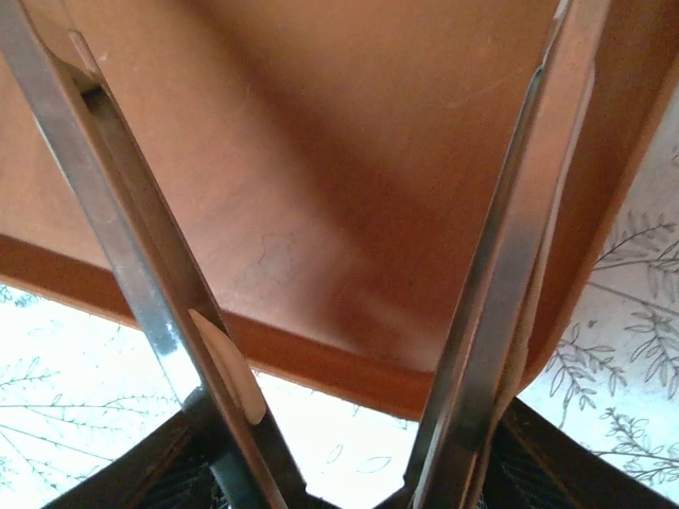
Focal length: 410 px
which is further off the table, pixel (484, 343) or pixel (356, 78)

pixel (484, 343)

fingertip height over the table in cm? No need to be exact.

3

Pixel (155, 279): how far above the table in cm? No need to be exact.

6

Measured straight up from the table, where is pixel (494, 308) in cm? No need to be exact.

5

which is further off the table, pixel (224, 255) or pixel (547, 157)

pixel (547, 157)

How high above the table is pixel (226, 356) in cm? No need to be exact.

5

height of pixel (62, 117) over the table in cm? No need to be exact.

6

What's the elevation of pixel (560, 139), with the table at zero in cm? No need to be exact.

5

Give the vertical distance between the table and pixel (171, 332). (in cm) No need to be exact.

6

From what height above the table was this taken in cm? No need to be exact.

12

